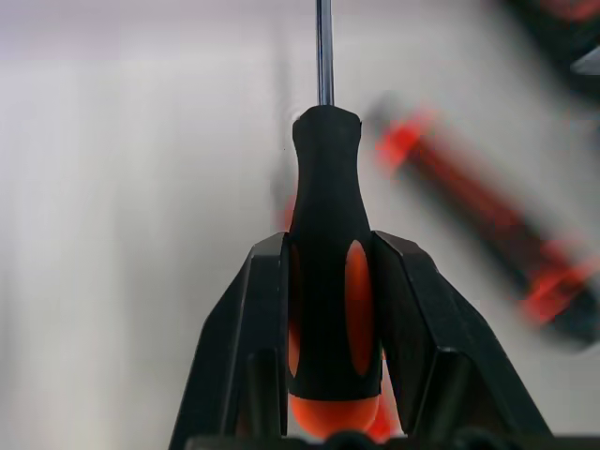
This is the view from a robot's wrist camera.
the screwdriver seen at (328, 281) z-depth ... 0.09 metres
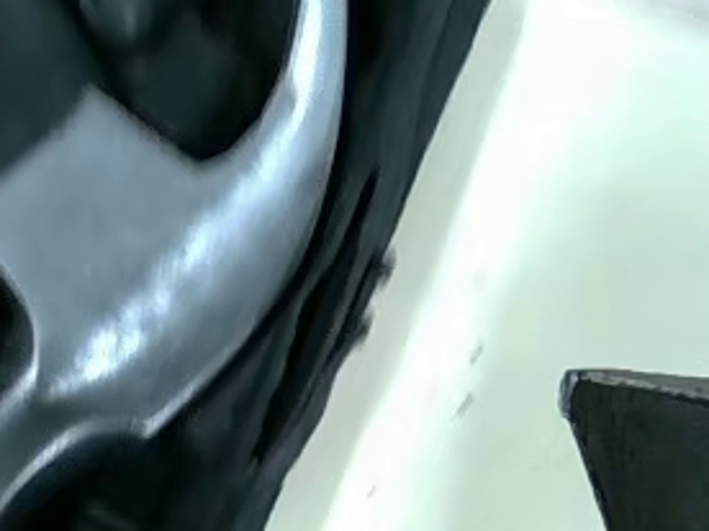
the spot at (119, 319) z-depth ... 0.12 metres
